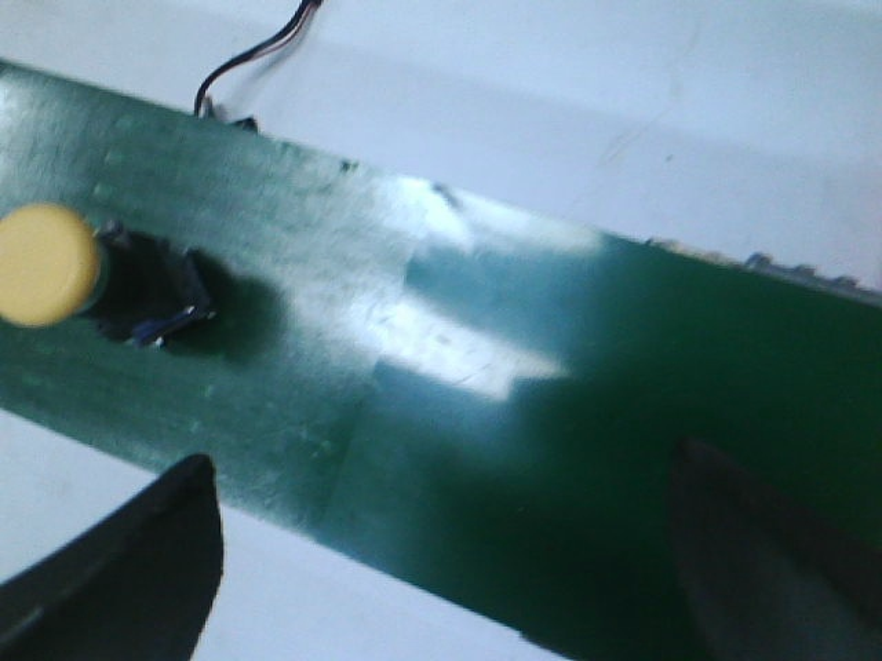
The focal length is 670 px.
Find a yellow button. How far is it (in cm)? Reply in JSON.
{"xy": [50, 255], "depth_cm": 19.4}
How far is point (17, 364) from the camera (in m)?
0.28
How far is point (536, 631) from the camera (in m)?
0.23
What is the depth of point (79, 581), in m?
0.08
